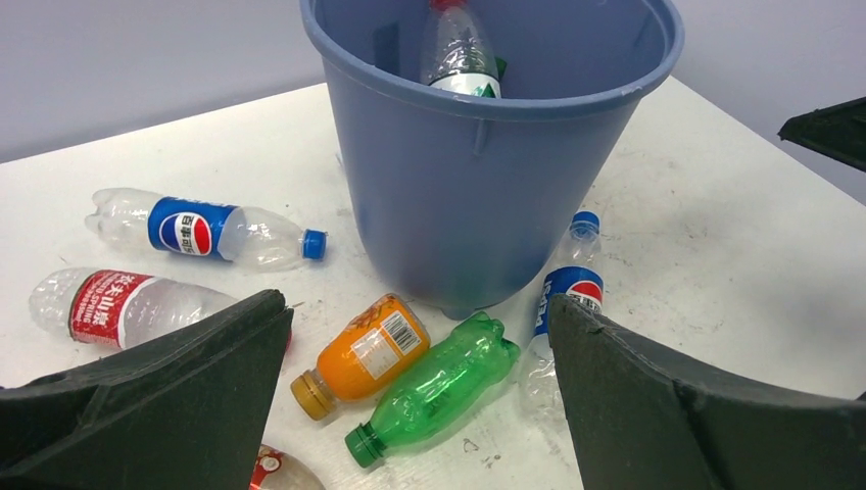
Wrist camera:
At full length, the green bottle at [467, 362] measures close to 15.7 centimeters.
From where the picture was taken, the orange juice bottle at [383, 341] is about 36.6 centimeters away.
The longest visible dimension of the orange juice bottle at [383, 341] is 11.8 centimeters.
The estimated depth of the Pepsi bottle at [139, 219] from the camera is 44.0 centimeters.
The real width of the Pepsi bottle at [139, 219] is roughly 5.4 centimeters.
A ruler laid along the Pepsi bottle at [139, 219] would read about 23.0 centimeters.
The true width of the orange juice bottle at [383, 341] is 5.6 centimeters.
